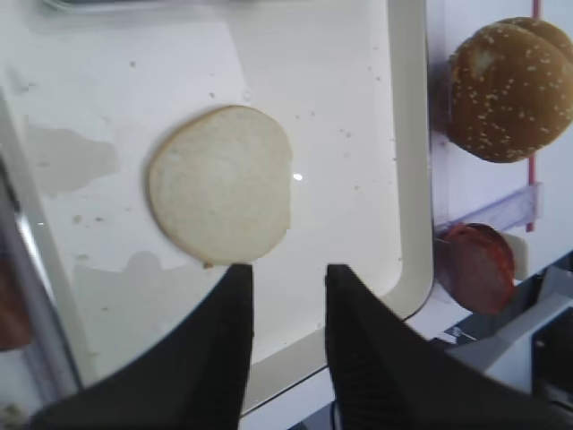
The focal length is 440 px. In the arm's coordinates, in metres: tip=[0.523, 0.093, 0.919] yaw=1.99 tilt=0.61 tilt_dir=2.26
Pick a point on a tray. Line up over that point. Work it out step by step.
Tray: at (98, 85)
Where the gripper would land: (142, 201)
Gap right in the picture ≈ -0.017 m
Gap up in the picture ≈ 0.058 m
Picture right, in the arm's axes = (cos(yaw), sin(yaw)) = (cos(1.99), sin(1.99)) = (-0.407, 0.913)
Picture up, in the arm's axes = (-sin(yaw), cos(yaw)) = (-0.913, -0.407)
Move = gap right × picture right + gap up × picture up = -0.017 × (-0.407, 0.913) + 0.058 × (-0.913, -0.407) = (-0.046, -0.039) m
Target = tip + move = (0.523, 0.093) + (-0.046, -0.039) = (0.477, 0.054) m
Length of the move = √((-0.046)² + (-0.039)²) = 0.060 m
Lined up to begin with (within 0.02 m)? 0.060 ≥ 0.02, so no
